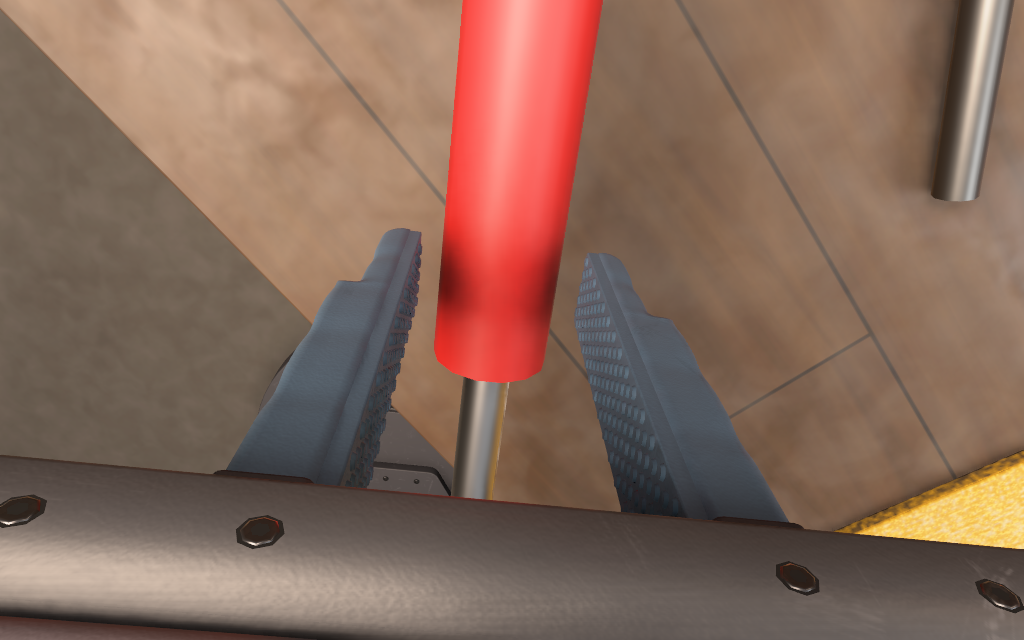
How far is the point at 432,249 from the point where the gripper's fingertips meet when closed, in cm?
14.1

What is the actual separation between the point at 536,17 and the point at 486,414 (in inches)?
4.94

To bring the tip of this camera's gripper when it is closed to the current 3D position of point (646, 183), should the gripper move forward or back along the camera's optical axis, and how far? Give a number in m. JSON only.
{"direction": "forward", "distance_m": 0.123}

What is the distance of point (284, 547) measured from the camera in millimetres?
68

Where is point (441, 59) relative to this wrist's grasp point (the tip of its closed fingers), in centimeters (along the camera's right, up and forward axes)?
(-2.8, 10.5, 9.6)

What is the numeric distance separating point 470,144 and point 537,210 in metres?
0.026

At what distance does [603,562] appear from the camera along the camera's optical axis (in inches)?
2.85

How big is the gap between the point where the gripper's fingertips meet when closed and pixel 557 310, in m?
0.153

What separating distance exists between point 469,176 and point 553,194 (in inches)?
0.96

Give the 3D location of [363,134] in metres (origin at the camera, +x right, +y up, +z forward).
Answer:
(-0.070, 0.088, 0.317)

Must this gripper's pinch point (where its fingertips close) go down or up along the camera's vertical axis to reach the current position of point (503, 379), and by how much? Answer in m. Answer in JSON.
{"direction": "down", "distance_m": 0.032}

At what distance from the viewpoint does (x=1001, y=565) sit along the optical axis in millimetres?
81

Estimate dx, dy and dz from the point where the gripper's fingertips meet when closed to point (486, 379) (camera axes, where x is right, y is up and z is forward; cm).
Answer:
(-0.4, -3.2, 0.3)

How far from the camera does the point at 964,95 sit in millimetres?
301

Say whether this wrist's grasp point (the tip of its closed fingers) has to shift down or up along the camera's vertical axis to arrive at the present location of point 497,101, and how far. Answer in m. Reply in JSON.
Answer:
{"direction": "up", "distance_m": 0.045}

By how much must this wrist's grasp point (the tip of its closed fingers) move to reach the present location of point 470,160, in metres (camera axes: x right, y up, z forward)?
(-0.008, 0.031, -0.022)

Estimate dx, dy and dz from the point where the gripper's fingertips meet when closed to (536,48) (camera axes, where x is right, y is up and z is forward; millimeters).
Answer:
(10, 56, -38)

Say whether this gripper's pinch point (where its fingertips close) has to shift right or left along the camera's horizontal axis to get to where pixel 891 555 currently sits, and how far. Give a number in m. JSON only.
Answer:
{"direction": "right", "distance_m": 0.049}

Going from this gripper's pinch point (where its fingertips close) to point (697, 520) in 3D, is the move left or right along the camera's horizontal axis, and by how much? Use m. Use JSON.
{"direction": "right", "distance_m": 0.026}

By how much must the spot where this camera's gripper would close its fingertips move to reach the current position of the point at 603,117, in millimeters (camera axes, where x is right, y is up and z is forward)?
(47, 83, 109)
